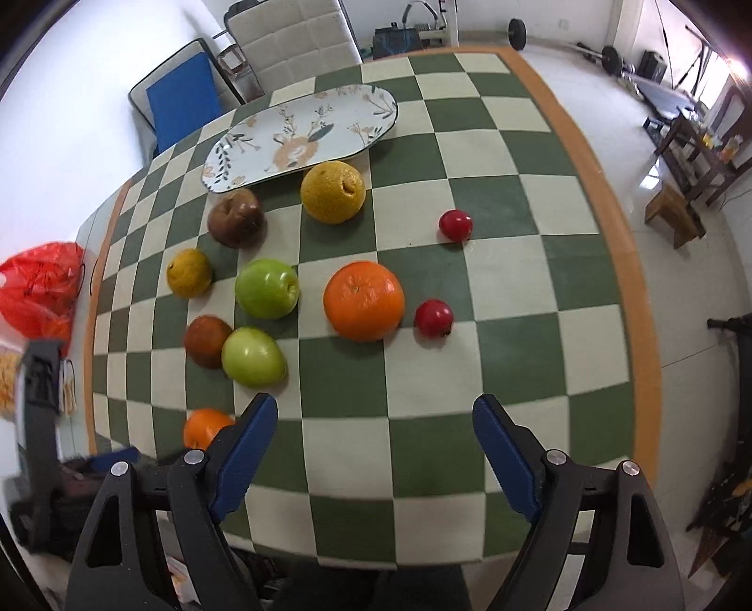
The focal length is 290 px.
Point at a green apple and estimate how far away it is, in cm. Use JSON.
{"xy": [267, 289], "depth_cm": 23.7}
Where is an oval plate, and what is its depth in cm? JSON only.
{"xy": [296, 134], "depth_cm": 32.4}
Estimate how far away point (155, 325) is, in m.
0.321
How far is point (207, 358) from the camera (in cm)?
24.4
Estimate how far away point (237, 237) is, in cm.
26.6
